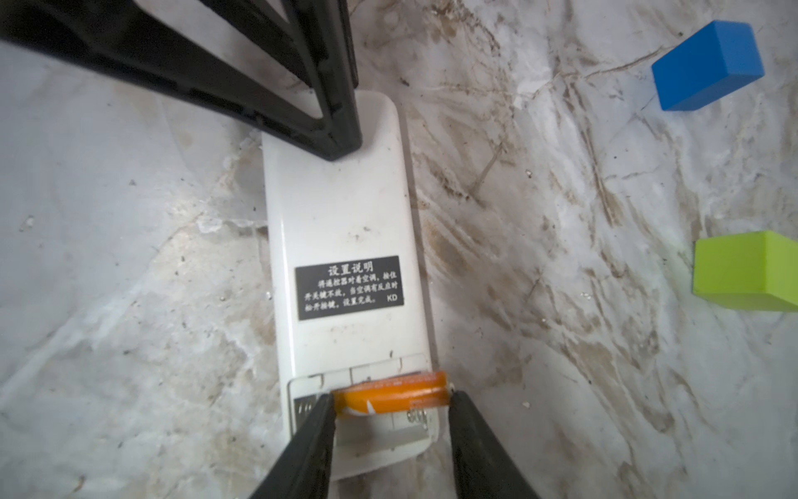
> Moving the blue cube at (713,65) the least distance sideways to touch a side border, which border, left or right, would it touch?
Right
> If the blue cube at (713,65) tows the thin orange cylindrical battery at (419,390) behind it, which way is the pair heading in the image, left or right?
Right
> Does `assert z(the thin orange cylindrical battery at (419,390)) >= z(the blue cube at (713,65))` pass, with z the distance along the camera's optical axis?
No
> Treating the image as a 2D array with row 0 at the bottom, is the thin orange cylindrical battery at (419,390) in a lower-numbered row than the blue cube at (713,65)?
Yes
